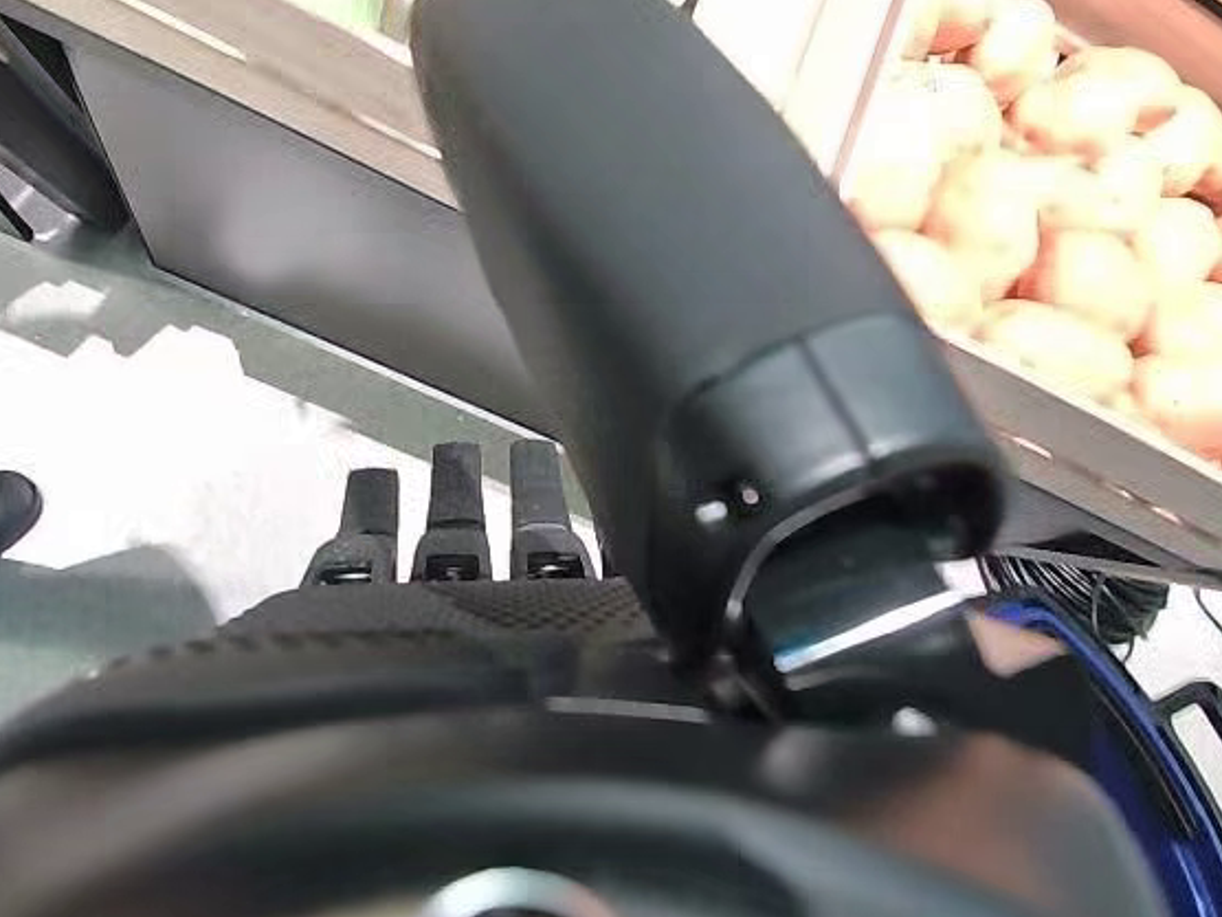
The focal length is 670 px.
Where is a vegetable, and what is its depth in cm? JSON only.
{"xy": [1047, 341], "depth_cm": 36.0}
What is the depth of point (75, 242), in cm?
71.1
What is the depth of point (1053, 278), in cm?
38.7
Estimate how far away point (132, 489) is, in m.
0.627
